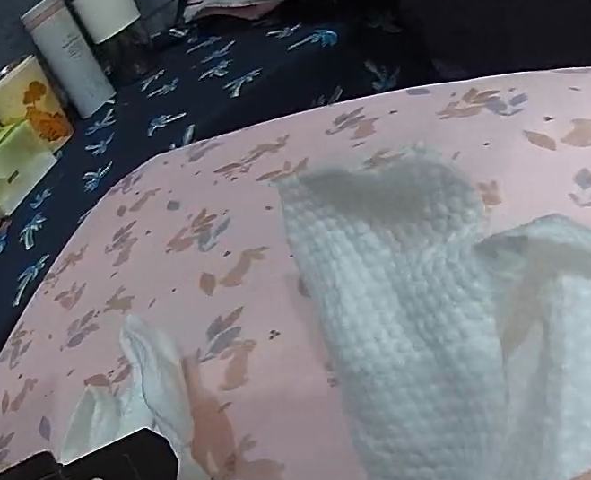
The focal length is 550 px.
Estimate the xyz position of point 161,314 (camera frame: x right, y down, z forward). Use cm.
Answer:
(-6.7, 3.3, 26.9)

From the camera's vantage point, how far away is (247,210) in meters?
0.30

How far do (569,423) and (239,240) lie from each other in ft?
0.66

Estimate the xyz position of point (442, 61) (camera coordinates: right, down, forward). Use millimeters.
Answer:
(165, -224, 646)

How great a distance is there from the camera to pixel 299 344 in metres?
0.20

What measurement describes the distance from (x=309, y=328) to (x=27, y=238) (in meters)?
0.43

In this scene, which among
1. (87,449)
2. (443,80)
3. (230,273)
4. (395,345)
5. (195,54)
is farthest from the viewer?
(195,54)

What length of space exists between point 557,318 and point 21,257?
1.687ft

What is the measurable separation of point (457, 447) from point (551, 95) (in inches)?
8.10

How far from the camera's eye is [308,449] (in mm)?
166

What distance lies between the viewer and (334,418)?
0.553ft

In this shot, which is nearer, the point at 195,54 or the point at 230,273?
the point at 230,273

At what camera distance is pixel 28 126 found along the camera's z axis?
24.32 inches

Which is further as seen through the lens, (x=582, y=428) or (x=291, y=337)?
(x=291, y=337)

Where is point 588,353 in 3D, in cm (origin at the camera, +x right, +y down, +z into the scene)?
(6.0, 2.2, 10.1)

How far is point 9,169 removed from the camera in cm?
60.6

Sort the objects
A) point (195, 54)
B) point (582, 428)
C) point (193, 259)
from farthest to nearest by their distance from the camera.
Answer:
1. point (195, 54)
2. point (193, 259)
3. point (582, 428)

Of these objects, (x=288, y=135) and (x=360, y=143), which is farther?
(x=288, y=135)

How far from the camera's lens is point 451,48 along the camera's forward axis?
0.62 meters

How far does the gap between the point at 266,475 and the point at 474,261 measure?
0.10 meters

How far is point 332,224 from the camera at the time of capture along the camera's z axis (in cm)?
13.9

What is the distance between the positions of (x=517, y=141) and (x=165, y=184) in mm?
247

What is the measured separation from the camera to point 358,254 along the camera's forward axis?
0.13 meters
